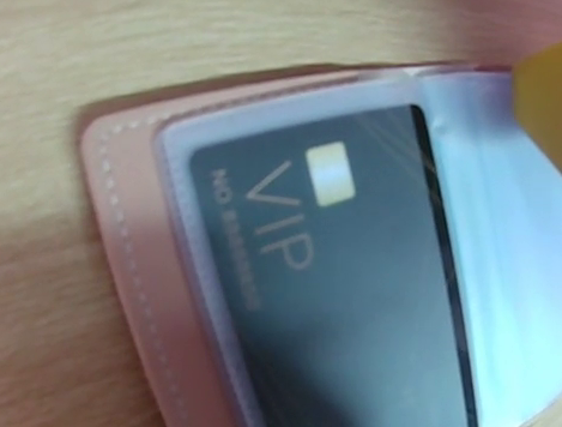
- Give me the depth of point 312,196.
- 9.6 cm.
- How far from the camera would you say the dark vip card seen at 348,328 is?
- 9.8 cm.
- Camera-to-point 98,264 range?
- 8.6 cm.
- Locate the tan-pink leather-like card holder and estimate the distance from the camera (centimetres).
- 132,304, 8.5 cm
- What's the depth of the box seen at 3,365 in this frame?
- Can't see any box.
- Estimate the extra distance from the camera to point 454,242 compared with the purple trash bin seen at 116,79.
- Not found.
